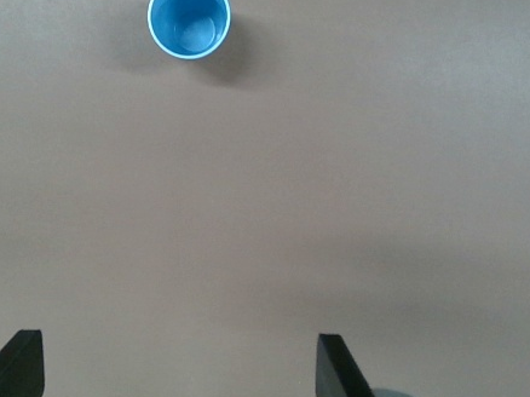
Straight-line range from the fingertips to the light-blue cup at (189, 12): 17.6 inches.
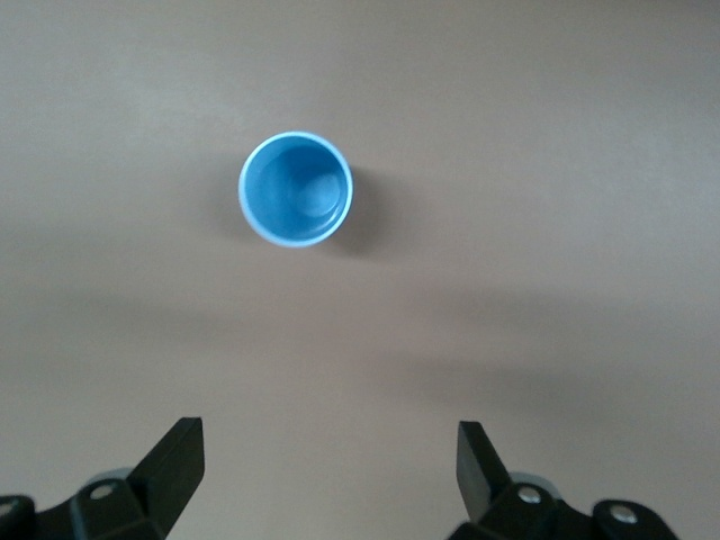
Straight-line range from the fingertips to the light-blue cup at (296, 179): 11.0 inches.
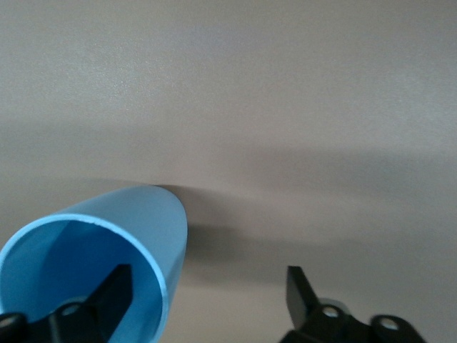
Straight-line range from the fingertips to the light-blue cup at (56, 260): 3.5 inches.
